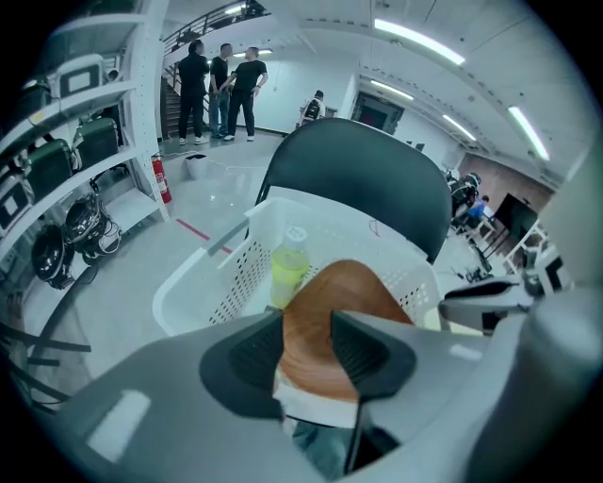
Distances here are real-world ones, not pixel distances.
Question: how far apart pixel [257, 180] and pixel [255, 158]
Round it.
Answer: 0.9m

Question: how far apart pixel [216, 177] and pixel [267, 157]
Round it.
Answer: 1.2m

Question: how far apart pixel [343, 172] and pixel [270, 264]
Round it.
Answer: 0.3m

